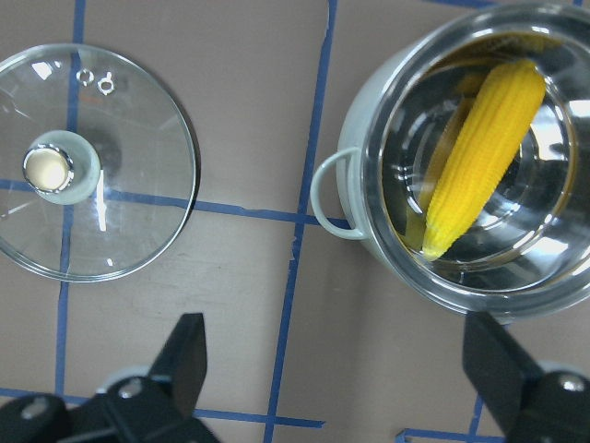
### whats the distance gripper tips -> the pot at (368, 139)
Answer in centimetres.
18.0 centimetres

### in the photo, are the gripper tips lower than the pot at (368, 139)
yes

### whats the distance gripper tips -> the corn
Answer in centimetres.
26.4 centimetres

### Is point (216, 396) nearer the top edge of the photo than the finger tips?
no

